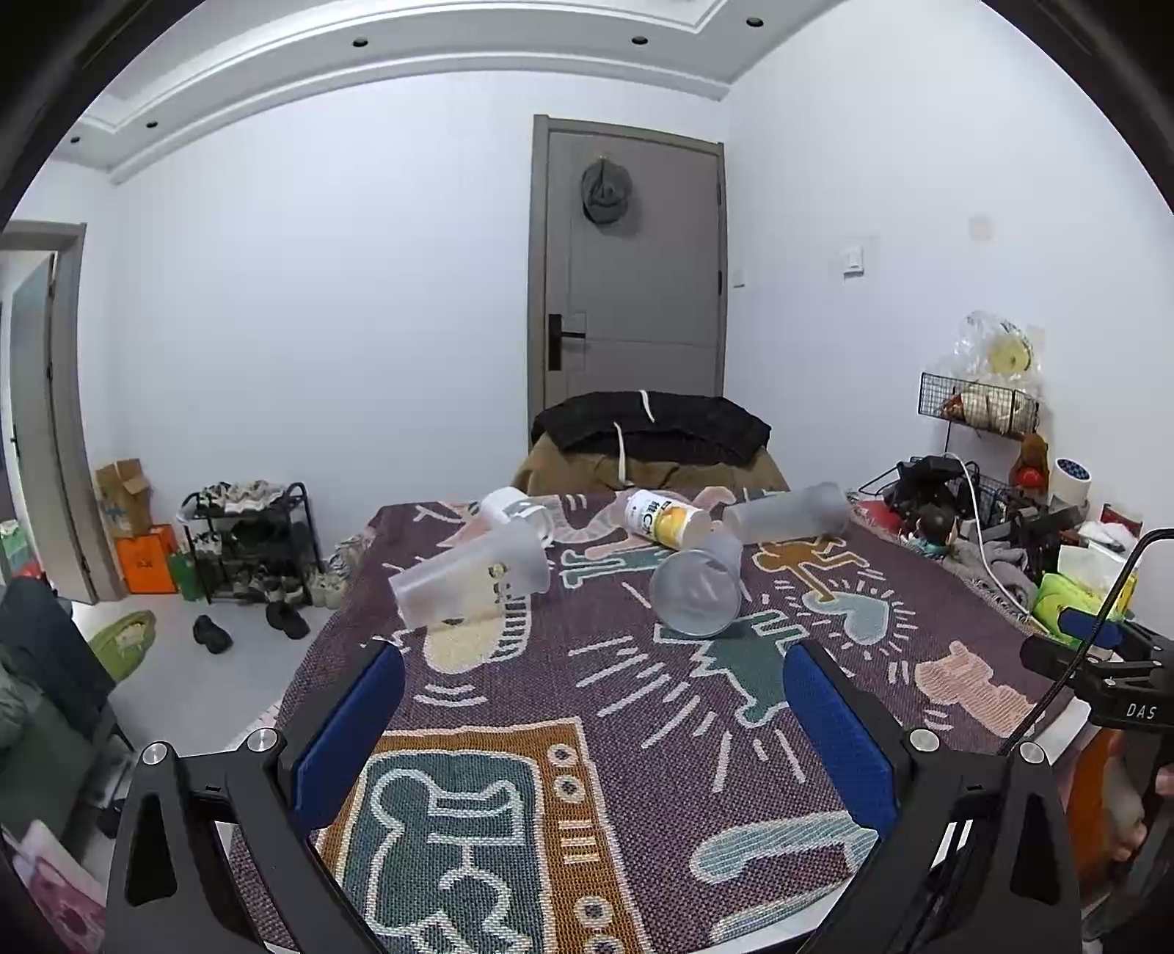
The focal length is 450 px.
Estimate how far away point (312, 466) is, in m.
1.703
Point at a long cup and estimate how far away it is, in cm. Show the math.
Pixel: (503, 564)
Edge pixels: (396, 600), (544, 550)
Span in the image = √((544 − 396)² + (600 − 550)²) = 156 px
Real span ≈ 15.3 cm
Depth = focal length × real span ÷ span in the image = 450 × 15.3 ÷ 156 = 44.1 cm
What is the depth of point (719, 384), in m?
1.987
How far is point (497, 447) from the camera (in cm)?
187.5
